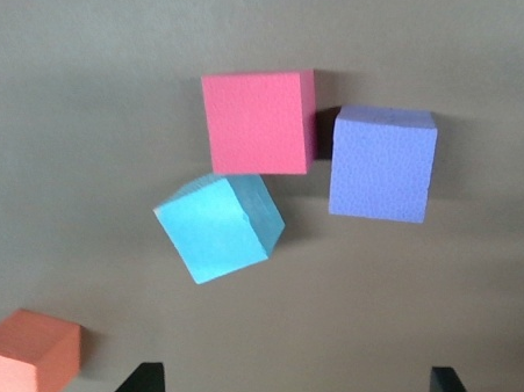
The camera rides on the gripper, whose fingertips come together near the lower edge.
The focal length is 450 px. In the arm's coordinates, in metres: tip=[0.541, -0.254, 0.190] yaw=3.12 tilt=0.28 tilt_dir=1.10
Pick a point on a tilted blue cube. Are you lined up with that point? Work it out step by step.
Tilted blue cube: pixel (220, 226)
Where the gripper would land: (344, 213)
Gap right in the picture ~ -0.077 m
Gap up in the picture ~ 0.010 m (measured parallel to the ground, though from here the point appears below the landing spot)
Picture right, in the arm's axes = (cos(yaw), sin(yaw)) = (cos(3.12), sin(3.12)) = (-1.000, 0.022)
Picture up, in the arm's axes = (-sin(yaw), cos(yaw)) = (-0.022, -1.000)
Move = gap right * picture right + gap up * picture up = -0.077 * (-1.000, 0.022) + 0.010 * (-0.022, -1.000) = (0.077, -0.012) m
Target = tip + move = (0.541, -0.254) + (0.077, -0.012) = (0.618, -0.266) m
Distance to move = sqrt(0.077**2 + (-0.012)**2) = 0.078 m
Lined up (within 0.02 m)? 0.078 >= 0.02, so no
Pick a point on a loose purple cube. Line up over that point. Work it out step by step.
Loose purple cube: pixel (383, 162)
Where the gripper would land: (344, 213)
Gap right in the picture ~ 0.030 m
Gap up in the picture ~ 0.055 m
Picture right, in the arm's axes = (cos(yaw), sin(yaw)) = (cos(3.12), sin(3.12)) = (-1.000, 0.022)
Picture up, in the arm's axes = (-sin(yaw), cos(yaw)) = (-0.022, -1.000)
Move = gap right * picture right + gap up * picture up = 0.030 * (-1.000, 0.022) + 0.055 * (-0.022, -1.000) = (-0.031, -0.054) m
Target = tip + move = (0.541, -0.254) + (-0.031, -0.054) = (0.510, -0.308) m
Distance to move = sqrt((-0.031)**2 + (-0.054)**2) = 0.062 m
Lined up before moving (within 0.02 m)? 0.062 >= 0.02, so no
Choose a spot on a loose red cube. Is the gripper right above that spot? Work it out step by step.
Loose red cube: pixel (257, 122)
Where the gripper would land: (344, 213)
Gap right in the picture ~ -0.047 m
Gap up in the picture ~ 0.079 m
Picture right, in the arm's axes = (cos(yaw), sin(yaw)) = (cos(3.12), sin(3.12)) = (-1.000, 0.022)
Picture up, in the arm's axes = (-sin(yaw), cos(yaw)) = (-0.022, -1.000)
Move = gap right * picture right + gap up * picture up = -0.047 * (-1.000, 0.022) + 0.079 * (-0.022, -1.000) = (0.045, -0.080) m
Target = tip + move = (0.541, -0.254) + (0.045, -0.080) = (0.586, -0.334) m
Distance to move = sqrt(0.045**2 + (-0.080)**2) = 0.092 m
Lined up (within 0.02 m)? 0.092 >= 0.02, so no
